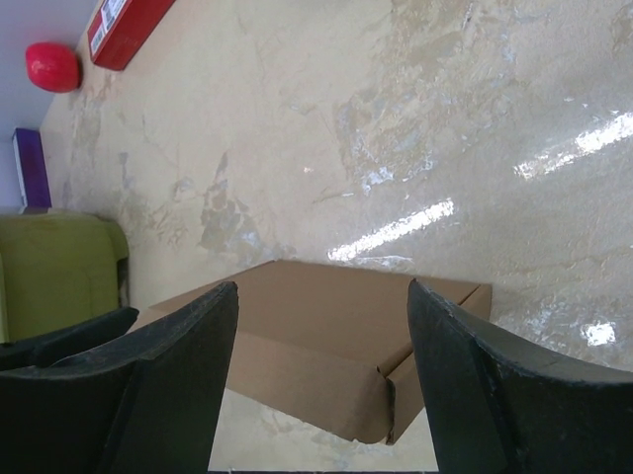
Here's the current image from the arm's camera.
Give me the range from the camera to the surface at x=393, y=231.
30.0 cm
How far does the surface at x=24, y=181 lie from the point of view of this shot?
77.6 cm
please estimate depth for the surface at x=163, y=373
8.1 cm
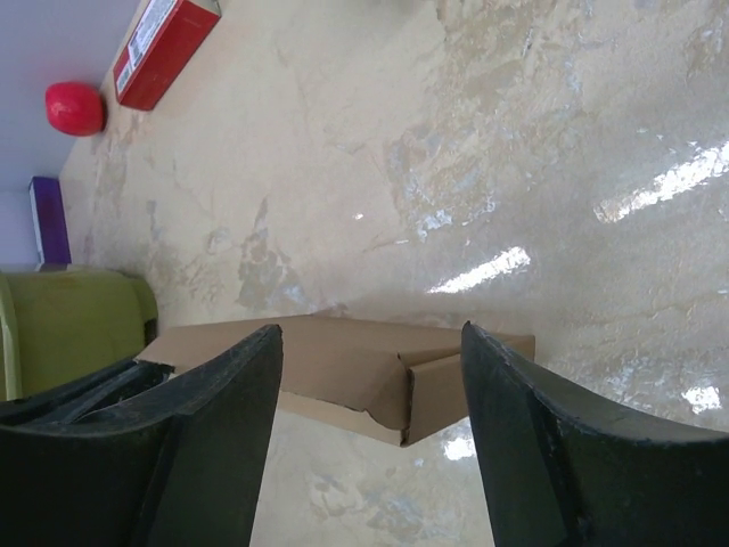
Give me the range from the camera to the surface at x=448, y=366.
19.3 cm
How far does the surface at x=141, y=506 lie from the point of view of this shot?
6.3 cm
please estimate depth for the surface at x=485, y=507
30.3 cm
